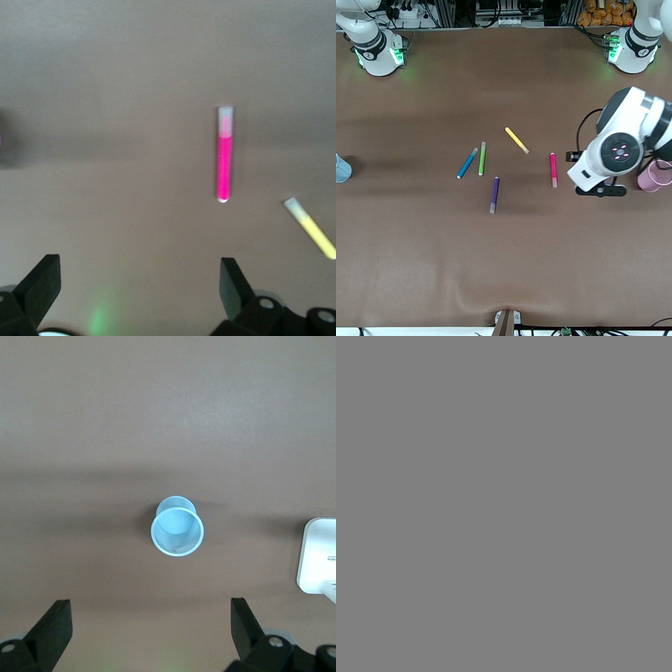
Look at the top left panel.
Measured at the fingertips, my distance to the yellow marker seen at [311, 228] is 322 mm.
